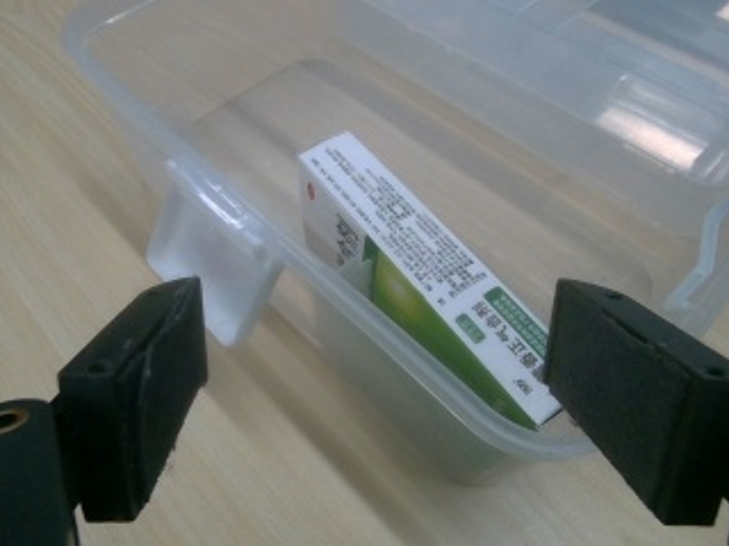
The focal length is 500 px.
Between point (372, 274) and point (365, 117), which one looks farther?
point (365, 117)

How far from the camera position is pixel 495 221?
0.311 m

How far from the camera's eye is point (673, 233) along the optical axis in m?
0.309

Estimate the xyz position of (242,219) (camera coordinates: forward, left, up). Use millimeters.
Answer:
(189, 48, 21)

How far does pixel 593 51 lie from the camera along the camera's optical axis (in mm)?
394

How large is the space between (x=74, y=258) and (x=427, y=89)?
0.885 feet

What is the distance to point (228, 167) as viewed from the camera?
0.330 m

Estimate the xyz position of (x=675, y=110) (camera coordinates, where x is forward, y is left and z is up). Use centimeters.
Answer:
(36.3, -21.8, 11.5)

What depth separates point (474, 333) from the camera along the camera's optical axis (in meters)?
0.166

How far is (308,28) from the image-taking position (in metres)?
0.394

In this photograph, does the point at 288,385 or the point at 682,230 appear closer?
the point at 288,385

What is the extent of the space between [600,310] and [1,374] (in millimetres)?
296

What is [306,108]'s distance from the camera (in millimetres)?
360

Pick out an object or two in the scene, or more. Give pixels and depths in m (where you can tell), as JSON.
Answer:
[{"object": "white-and-green box", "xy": [424, 278], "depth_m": 0.176}, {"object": "clear container", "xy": [190, 146]}]

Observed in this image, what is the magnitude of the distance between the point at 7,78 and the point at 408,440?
41.3 centimetres

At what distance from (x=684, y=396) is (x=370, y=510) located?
7.39 inches

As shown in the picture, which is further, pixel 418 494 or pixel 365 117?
pixel 365 117

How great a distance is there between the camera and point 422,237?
0.184m
